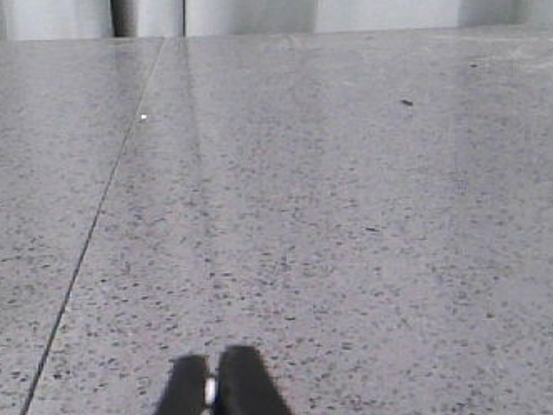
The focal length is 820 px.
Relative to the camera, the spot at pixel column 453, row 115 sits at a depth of 48.8cm.
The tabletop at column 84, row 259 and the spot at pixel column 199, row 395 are 24.6cm apart.
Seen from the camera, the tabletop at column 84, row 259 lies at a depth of 33.4cm.
